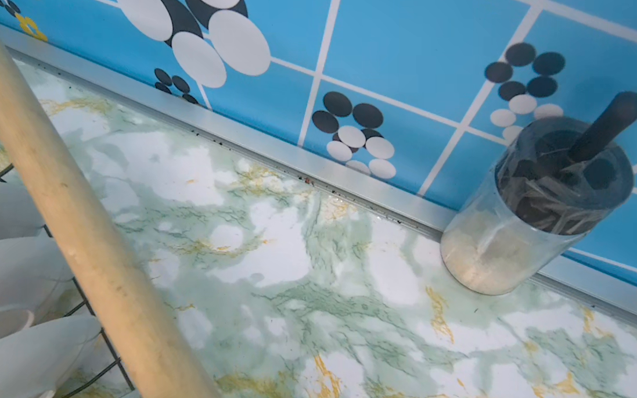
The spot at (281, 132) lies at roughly 371 mm from the camera.
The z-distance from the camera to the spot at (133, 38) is 345 mm.
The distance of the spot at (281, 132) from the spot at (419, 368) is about 220 mm.
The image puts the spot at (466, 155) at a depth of 317 mm.
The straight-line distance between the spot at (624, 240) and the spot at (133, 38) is 418 mm.
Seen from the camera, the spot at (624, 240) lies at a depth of 321 mm.
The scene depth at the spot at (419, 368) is 292 mm.
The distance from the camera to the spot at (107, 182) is 331 mm.
